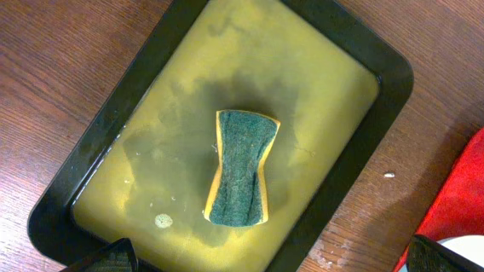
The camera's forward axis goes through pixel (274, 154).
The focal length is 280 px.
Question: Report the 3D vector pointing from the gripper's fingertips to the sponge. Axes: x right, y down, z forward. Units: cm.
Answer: (-1.9, -5.2, 11.8)

